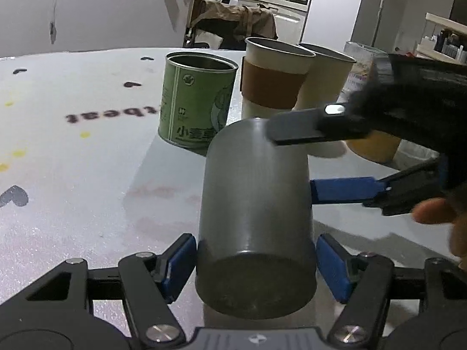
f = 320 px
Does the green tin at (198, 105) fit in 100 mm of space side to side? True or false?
true
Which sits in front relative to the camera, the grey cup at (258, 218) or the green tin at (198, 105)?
The grey cup is closer.
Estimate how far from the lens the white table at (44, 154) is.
About 23.8 cm from the camera.
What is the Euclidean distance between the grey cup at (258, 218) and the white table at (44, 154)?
Around 22.3 cm, point to point.
